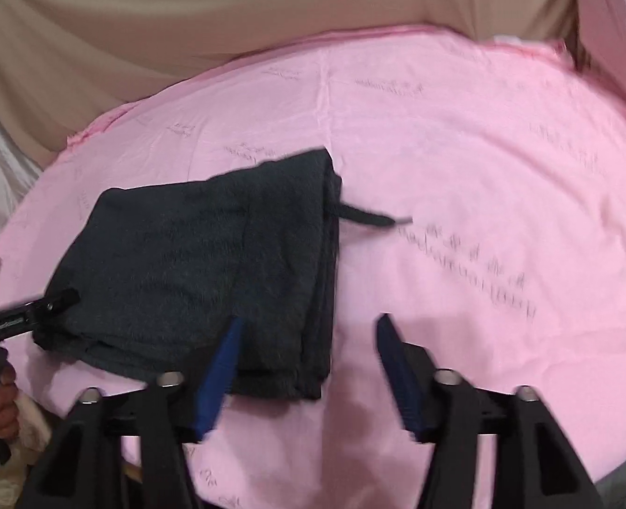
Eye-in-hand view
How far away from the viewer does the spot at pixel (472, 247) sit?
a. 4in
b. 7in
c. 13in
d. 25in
b.
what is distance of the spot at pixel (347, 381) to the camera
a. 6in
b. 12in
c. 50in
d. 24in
a.
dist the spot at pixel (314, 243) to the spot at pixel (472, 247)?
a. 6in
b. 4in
b.
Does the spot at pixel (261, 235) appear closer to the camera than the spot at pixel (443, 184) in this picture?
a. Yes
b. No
a.
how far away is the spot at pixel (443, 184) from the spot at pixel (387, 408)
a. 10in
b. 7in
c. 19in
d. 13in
b.
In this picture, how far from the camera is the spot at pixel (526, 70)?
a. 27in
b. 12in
b.
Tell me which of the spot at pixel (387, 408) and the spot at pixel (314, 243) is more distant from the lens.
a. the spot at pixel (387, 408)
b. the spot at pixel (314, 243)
b.
